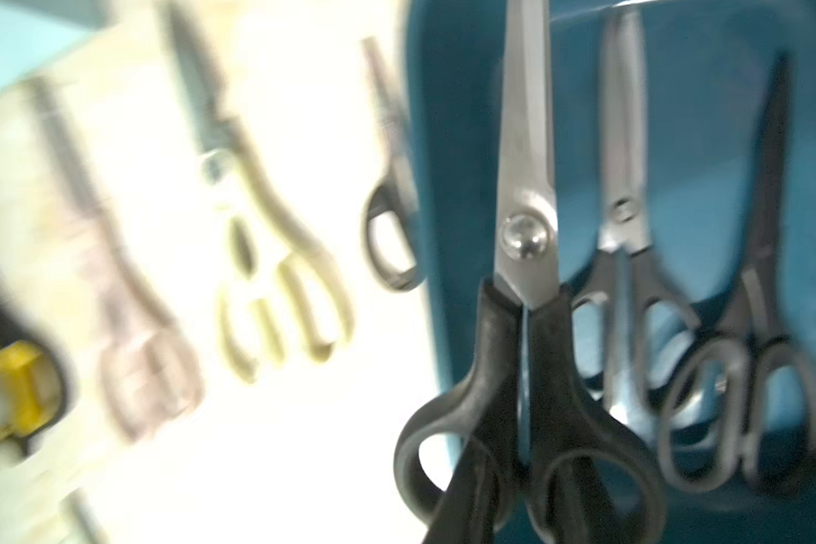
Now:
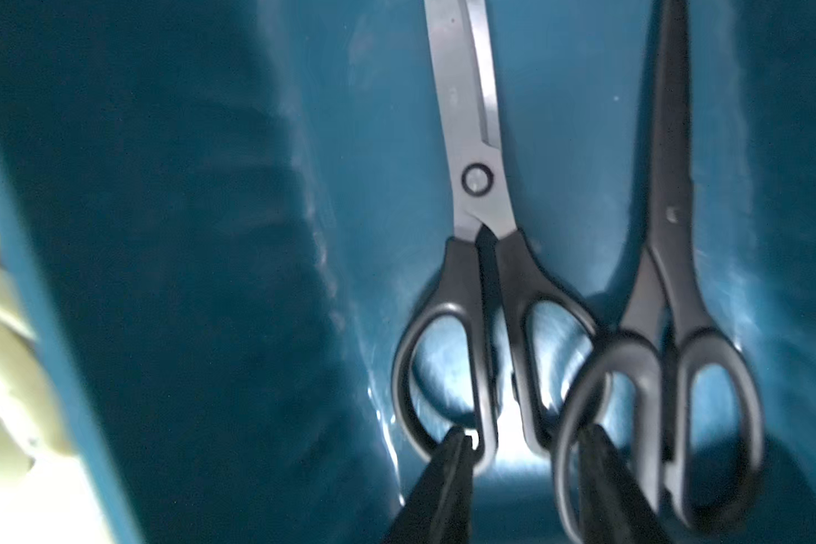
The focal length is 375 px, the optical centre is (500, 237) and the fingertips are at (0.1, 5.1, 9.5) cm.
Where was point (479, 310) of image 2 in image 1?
[613, 301]
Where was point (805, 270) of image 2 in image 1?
out of view
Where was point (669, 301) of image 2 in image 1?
[752, 316]
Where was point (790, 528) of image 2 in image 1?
out of view
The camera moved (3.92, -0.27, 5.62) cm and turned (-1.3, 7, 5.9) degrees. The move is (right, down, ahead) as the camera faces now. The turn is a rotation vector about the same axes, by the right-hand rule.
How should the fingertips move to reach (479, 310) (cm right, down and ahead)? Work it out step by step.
Match in image 1: (613, 301)
Lens distortion: small
Without the rotation = (613, 301) rotated by (1.3, -7, -5.9) degrees = (570, 281)
Parallax in x = 570 - 479 = 91 px
Pixels from centre = 570 - 500 = 70 px
Depth = (focal length · move right - pixels from centre · move ahead) / parallax = (375 · 3.92 - 70 · 5.62) / 91 = (1470 - 393.4) / 91 = 1076.6 / 91 = 11.8 cm
Right of the camera = (x - centre x) · depth / focal length = (479 - 500) · 11.8 / 375 = -0.7 cm
Down from the camera = (y - centre y) · depth / focal length = (310 - 237) · 11.8 / 375 = 2.3 cm
From the fingertips = (right, down, depth) - fingertips = (-0.7, 2.3, 11.8) - (0.1, 5.1, 9.5) = (-0.8, -2.8, 2.3) cm
Between the fingers? no
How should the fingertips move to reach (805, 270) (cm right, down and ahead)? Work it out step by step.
Match in image 1: out of view, so can't triangulate
Depth ≈ 10.5 cm
Right of the camera = (x - centre x) · depth / focal length = (805 - 500) · 10.5 / 375 = 8.5 cm
Down from the camera = (y - centre y) · depth / focal length = (270 - 237) · 10.5 / 375 = 0.9 cm
From the fingertips = (right, down, depth) - fingertips = (8.5, 0.9, 10.5) - (0.1, 5.1, 9.5) = (8.4, -4.2, 1.0) cm
Between the fingers? no
